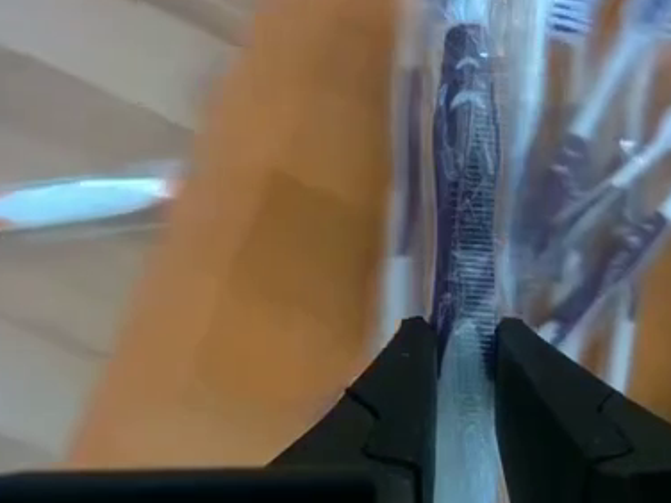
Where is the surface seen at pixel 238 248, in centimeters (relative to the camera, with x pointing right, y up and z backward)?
(-3.4, 0.1, -21.4)

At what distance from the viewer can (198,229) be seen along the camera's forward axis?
21.4 cm

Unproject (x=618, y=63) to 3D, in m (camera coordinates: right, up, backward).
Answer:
(0.087, 0.058, -0.168)

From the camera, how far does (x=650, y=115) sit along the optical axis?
0.560 ft

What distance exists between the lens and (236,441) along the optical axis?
0.230 metres

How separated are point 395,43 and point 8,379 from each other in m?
0.186

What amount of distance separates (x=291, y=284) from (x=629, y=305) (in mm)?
120

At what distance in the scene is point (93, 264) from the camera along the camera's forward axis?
221 millimetres

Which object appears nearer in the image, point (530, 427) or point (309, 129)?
point (530, 427)

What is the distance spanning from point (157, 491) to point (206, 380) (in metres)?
0.196

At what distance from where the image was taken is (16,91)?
0.211 metres

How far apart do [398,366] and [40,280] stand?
18.0cm

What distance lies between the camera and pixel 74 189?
0.708ft

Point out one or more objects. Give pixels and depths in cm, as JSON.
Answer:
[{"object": "wrapped purple toothbrush", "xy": [464, 148], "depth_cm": 10.2}]

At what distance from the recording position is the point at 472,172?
101mm

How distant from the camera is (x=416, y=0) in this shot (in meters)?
0.191

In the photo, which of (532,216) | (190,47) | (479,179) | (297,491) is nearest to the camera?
(297,491)
